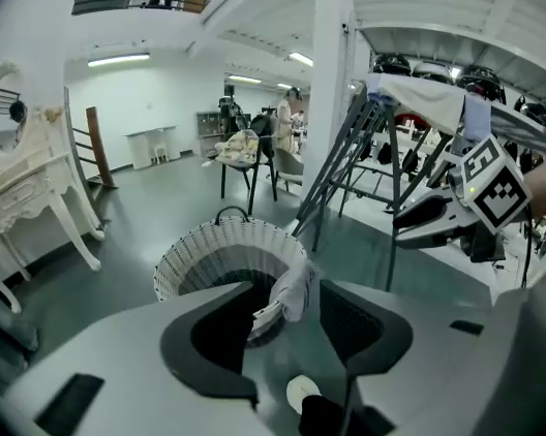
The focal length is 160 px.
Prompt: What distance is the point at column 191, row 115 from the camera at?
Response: 124.0 inches, roughly.

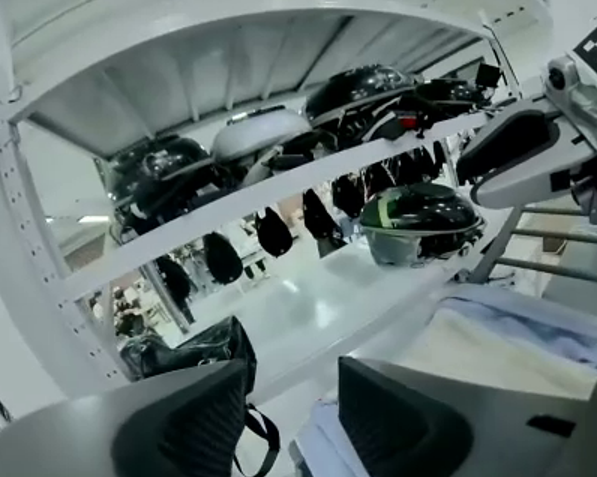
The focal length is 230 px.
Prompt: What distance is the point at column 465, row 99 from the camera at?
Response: 30.4 inches, roughly.

